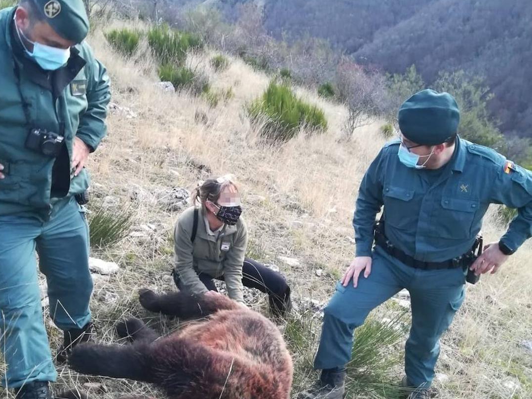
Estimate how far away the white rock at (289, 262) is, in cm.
517.2
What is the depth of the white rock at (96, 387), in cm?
292.0
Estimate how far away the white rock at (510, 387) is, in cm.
402.3
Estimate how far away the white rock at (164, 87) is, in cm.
997.7
